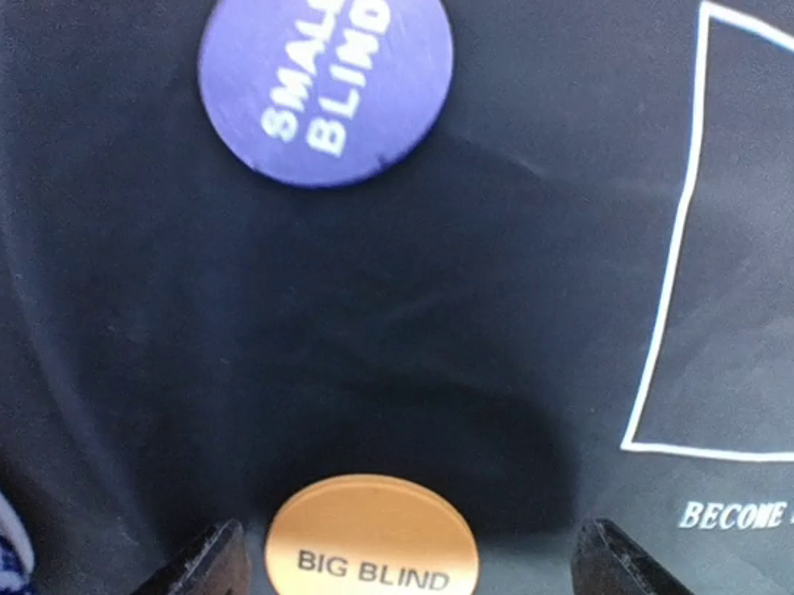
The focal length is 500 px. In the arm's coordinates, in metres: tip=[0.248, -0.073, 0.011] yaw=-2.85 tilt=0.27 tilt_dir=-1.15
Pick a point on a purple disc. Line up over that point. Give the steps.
Purple disc: pixel (327, 51)
Going straight down, the gripper lands at: (410, 544)
Offset right in the image ~ -0.014 m
Offset up in the image ~ 0.096 m
Image right, in the arm's axes = (cos(yaw), sin(yaw)) = (cos(-2.85), sin(-2.85)) = (-0.958, -0.287)
Image up, in the arm's axes = (-sin(yaw), cos(yaw)) = (0.287, -0.958)
Move = offset right * image right + offset up * image up = -0.014 * (-0.958, -0.287) + 0.096 * (0.287, -0.958) = (0.041, -0.088) m
Target = tip + move = (0.248, -0.073) + (0.041, -0.088) = (0.289, -0.161) m
Length of the move = sqrt(0.041**2 + (-0.088)**2) = 0.097 m
Lined up before the move (within 0.02 m)? 0.097 >= 0.02, so no
